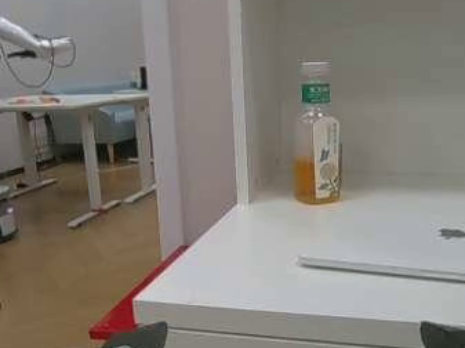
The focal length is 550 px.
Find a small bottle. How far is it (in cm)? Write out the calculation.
Location: (318, 145)
Opposite edges: (317, 62), (317, 203)
Span in the image = 203 - 62 = 141 px
Actual span ≈ 18.6 cm
Depth = focal length × actual span / span in the image = 550 × 18.6 / 141 = 72.6 cm
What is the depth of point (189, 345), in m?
0.46
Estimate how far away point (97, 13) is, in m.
5.26
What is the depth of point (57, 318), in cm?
197.4
